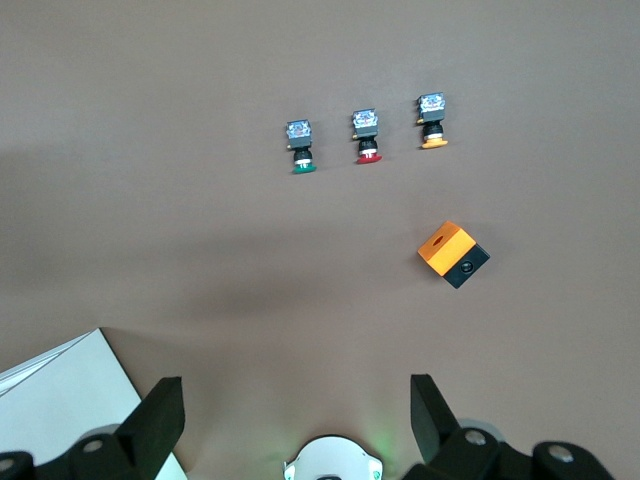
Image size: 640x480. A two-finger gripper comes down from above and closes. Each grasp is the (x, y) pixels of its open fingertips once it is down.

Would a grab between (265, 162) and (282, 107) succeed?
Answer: No

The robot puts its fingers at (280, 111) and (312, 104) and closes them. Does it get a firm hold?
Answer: No

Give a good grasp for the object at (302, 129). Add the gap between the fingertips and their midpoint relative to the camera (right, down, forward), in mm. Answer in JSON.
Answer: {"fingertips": [[285, 149], [318, 144]], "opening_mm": 54, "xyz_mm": [-32, -151, 616]}

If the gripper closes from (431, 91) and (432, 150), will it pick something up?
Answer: Yes

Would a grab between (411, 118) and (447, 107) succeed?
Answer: Yes

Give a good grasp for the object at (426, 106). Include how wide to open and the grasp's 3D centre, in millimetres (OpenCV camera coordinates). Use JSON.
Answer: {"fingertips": [[408, 122], [452, 114]], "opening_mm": 68, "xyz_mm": [168, -192, 600]}

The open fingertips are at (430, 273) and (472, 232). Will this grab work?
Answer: Yes

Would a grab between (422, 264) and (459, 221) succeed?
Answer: Yes

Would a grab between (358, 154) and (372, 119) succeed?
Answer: No

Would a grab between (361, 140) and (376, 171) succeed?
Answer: No

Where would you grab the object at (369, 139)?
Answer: [[347, 139], [383, 134]]

